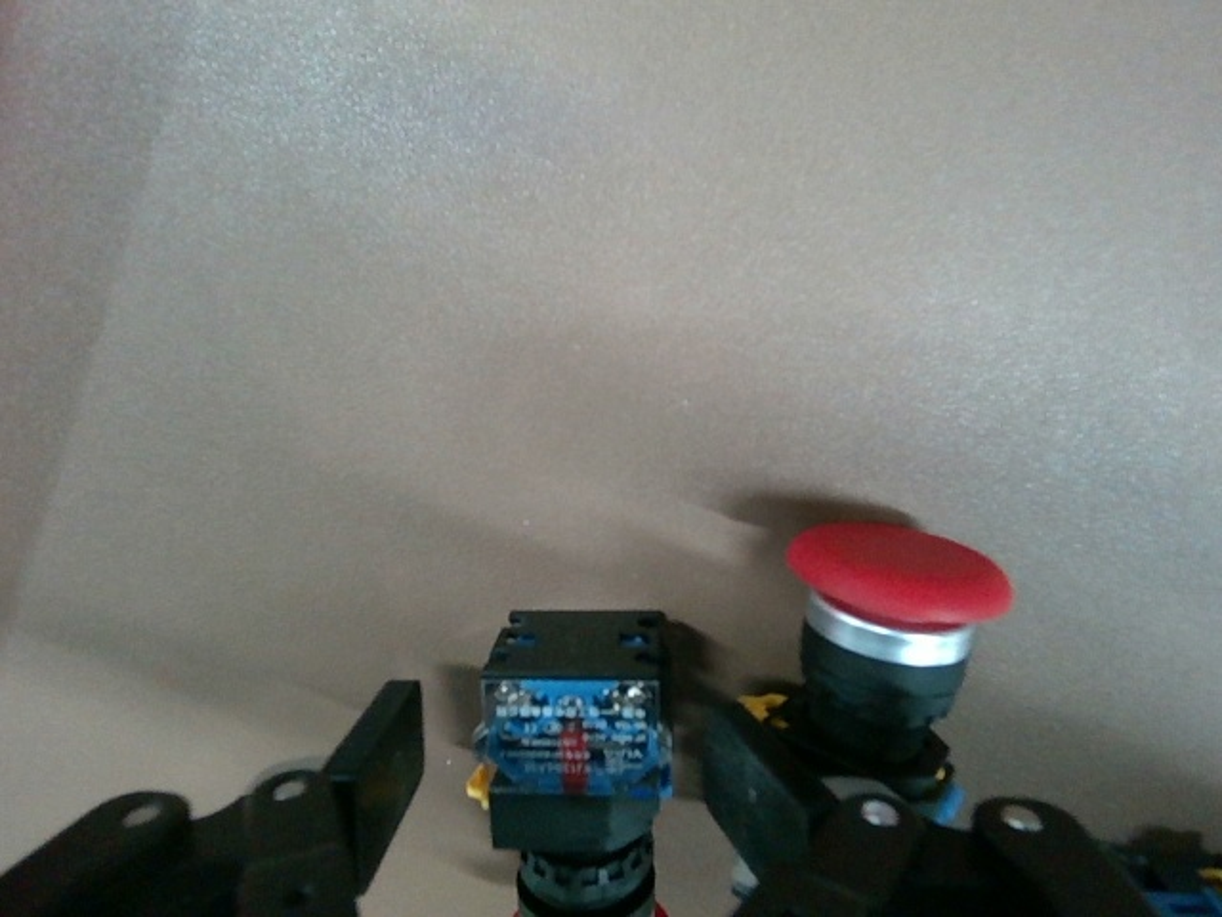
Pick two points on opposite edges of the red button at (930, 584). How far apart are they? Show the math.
Real size ≈ 3.9 cm
Endpoints: (789, 546), (1008, 606)
Size in pixels = sqrt((1008 - 789)^2 + (606 - 546)^2) = 227 px
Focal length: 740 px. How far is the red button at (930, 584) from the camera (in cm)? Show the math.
Depth = focal length * real size / size in pixels = 740 * 3.9 / 227 = 12.7 cm
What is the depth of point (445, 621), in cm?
16.0
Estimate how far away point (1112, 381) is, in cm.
14.0
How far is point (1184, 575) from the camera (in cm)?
15.0
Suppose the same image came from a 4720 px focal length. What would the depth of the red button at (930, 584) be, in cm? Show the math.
Depth = focal length * real size / size in pixels = 4720 * 3.9 / 227 = 81.1 cm
